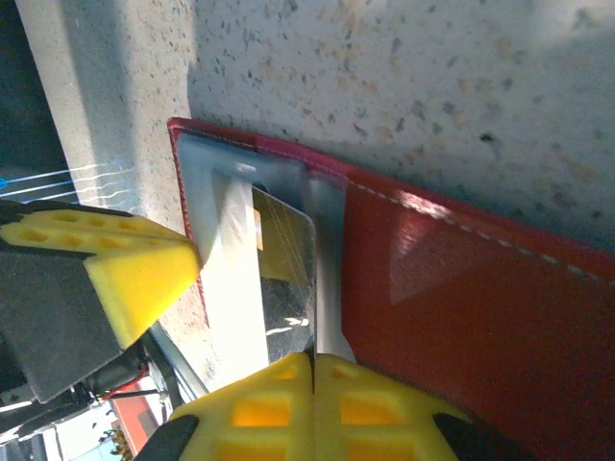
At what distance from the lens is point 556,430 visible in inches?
2.31

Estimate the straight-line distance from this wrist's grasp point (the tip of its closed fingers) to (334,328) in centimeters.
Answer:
1.2

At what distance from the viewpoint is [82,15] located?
0.228 m

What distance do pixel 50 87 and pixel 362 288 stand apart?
508 millimetres

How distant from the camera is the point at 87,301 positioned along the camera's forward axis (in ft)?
0.393

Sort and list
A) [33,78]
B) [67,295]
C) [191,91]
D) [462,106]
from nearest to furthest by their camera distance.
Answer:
[462,106], [67,295], [191,91], [33,78]

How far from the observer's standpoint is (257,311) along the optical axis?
122mm

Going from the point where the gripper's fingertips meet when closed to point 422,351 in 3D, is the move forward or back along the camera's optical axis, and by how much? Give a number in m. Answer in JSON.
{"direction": "back", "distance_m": 0.017}

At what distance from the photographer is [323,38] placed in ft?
0.260

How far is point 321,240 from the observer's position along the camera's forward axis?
0.092 meters

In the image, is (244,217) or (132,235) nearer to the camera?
(244,217)

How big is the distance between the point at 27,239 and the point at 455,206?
137 millimetres

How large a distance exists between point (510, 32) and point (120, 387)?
1.492 feet

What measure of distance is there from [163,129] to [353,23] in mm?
127

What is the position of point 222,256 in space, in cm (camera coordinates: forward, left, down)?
(13.2, 3.0, 0.8)

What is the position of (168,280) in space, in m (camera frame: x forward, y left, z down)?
(0.137, 0.051, 0.017)

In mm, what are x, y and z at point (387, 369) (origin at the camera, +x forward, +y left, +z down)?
(86, -18, 31)

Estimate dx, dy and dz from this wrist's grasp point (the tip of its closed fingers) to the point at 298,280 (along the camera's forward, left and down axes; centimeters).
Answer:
(0.3, 0.4, -2.3)

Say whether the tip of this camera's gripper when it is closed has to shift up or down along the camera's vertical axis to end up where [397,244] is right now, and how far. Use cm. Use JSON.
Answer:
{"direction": "up", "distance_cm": 3.3}

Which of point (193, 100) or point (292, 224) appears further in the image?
point (193, 100)

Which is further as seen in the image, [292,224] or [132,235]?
[132,235]

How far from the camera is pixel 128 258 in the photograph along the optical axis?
0.124m

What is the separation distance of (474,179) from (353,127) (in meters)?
0.029

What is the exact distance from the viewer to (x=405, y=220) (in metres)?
0.069

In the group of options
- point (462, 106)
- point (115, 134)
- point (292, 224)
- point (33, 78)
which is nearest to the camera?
point (462, 106)

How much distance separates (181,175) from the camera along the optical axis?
139 millimetres

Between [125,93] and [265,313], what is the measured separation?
0.162 metres
